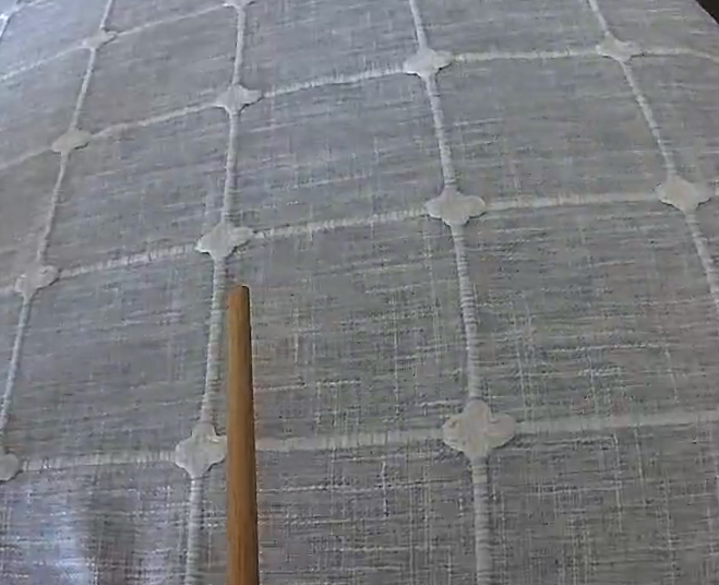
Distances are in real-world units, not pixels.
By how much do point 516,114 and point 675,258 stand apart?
70mm

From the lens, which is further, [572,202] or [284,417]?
[572,202]

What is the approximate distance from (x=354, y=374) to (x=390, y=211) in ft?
0.178

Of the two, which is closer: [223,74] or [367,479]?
[367,479]

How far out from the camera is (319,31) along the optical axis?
0.257 m

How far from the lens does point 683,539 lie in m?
0.136

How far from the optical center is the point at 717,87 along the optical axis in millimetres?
209

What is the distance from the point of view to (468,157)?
0.207m

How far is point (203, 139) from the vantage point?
9.29 inches

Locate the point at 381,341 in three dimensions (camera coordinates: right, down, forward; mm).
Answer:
(6, 13, 179)

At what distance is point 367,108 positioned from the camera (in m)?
0.228

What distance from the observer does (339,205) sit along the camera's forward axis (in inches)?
8.13

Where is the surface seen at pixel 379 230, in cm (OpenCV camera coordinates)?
(0.6, -1.8, 19.8)

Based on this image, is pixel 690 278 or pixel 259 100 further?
pixel 259 100

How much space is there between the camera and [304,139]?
8.87 inches

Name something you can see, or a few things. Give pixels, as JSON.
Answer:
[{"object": "wooden chopstick", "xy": [240, 467]}]

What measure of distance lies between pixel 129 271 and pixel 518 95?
142mm

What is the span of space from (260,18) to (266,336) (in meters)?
0.157
